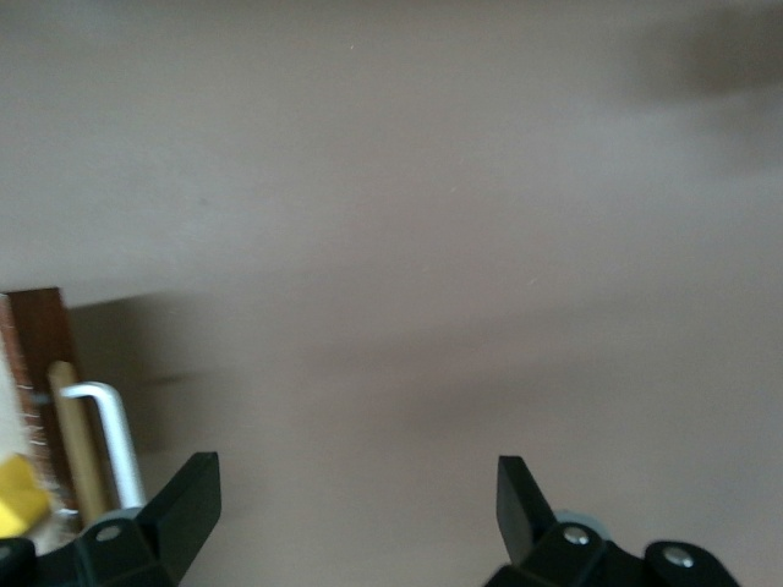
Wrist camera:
1. Please find the distance between the yellow block at column 22, row 500 and the gripper's fingertips.
35.0 cm
